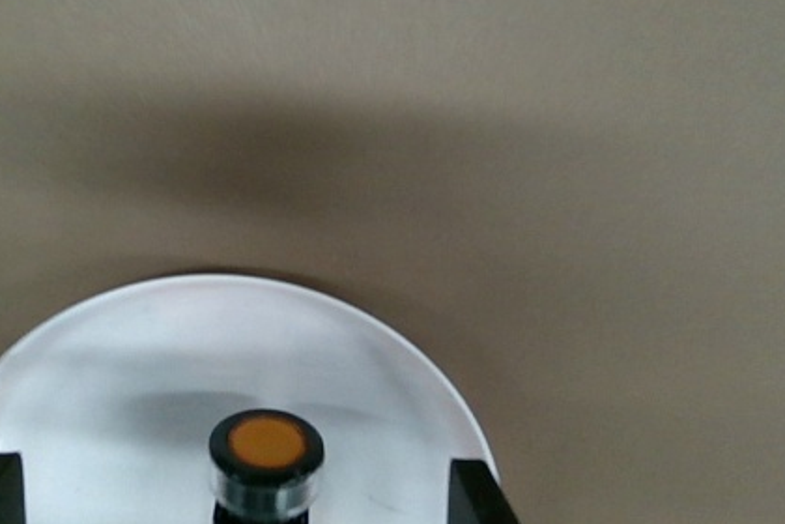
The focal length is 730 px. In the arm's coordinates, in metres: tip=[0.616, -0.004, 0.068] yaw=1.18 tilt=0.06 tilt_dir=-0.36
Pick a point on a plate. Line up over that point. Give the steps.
Plate: at (118, 378)
Spot straight below the gripper: (254, 360)
Gap right in the image ≈ -0.044 m
Gap up in the image ≈ -0.006 m
Image right, in the arm's axes = (cos(yaw), sin(yaw)) = (cos(1.18), sin(1.18)) = (0.381, 0.925)
Image up, in the arm's axes = (-sin(yaw), cos(yaw)) = (-0.925, 0.381)
Move = gap right × image right + gap up × image up = -0.044 × (0.381, 0.925) + (-0.006) × (-0.925, 0.381) = (-0.011, -0.043) m
New position = tip + move = (0.616, -0.004) + (-0.011, -0.043) = (0.605, -0.047) m
Length of the move = √((-0.011)² + (-0.043)²) = 0.044 m
Lined up before the move (within 0.02 m)? 0.044 ≥ 0.02, so no
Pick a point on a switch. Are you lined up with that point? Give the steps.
Switch: at (264, 500)
Spot straight below the gripper: (254, 360)
Gap right in the image ≈ 0.003 m
Gap up in the image ≈ -0.029 m
Image right, in the arm's axes = (cos(yaw), sin(yaw)) = (cos(1.18), sin(1.18)) = (0.381, 0.925)
Image up, in the arm's axes = (-sin(yaw), cos(yaw)) = (-0.925, 0.381)
Move = gap right × image right + gap up × image up = 0.003 × (0.381, 0.925) + (-0.029) × (-0.925, 0.381) = (0.028, -0.008) m
New position = tip + move = (0.616, -0.004) + (0.028, -0.008) = (0.644, -0.012) m
Length of the move = √(0.028² + (-0.008)²) = 0.029 m
Lined up (within 0.02 m)? 0.029 ≥ 0.02, so no
